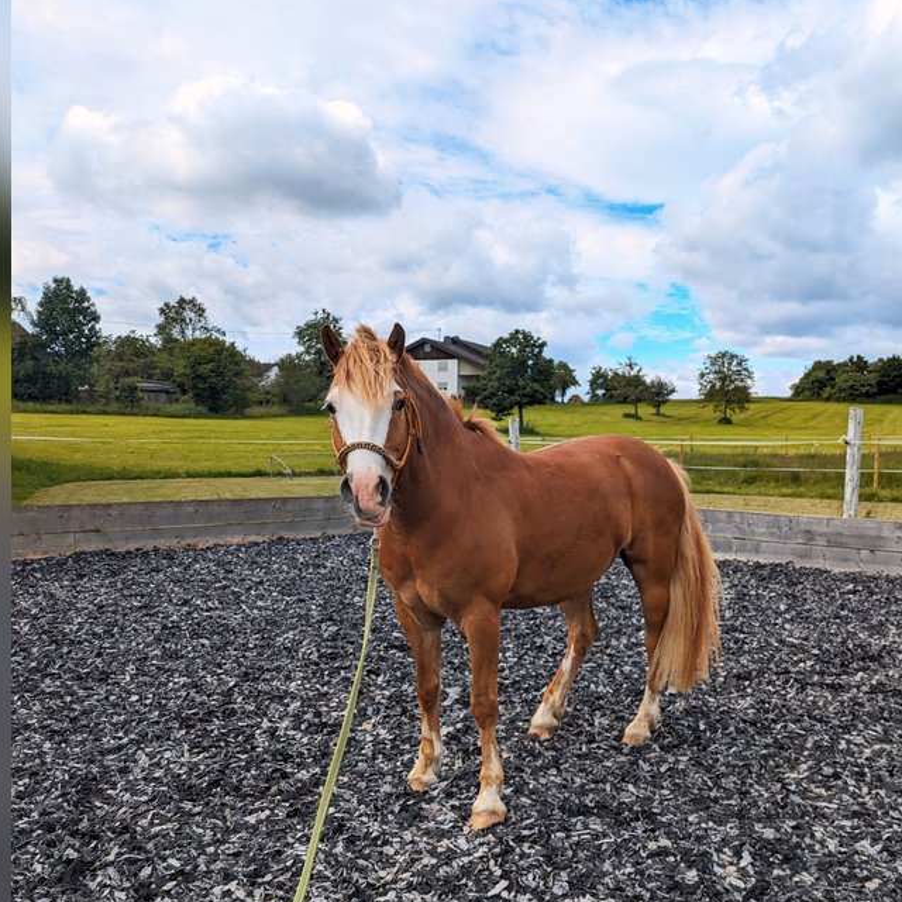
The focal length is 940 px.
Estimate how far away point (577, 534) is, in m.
3.447
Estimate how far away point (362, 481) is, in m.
2.686
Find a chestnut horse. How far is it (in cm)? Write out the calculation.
Pixel: (512, 543)
Edges: (323, 346), (688, 688)
Span in the image = sqrt((688 - 323)^2 + (688 - 346)^2) = 500 px
Actual span: about 175.0 cm
Distance = focal length * actual span / span in the image = 940 * 175.0 / 500 = 329.0 cm
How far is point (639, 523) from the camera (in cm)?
378.2
